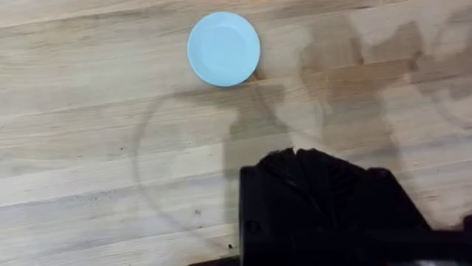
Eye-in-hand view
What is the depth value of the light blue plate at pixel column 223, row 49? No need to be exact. 426 mm
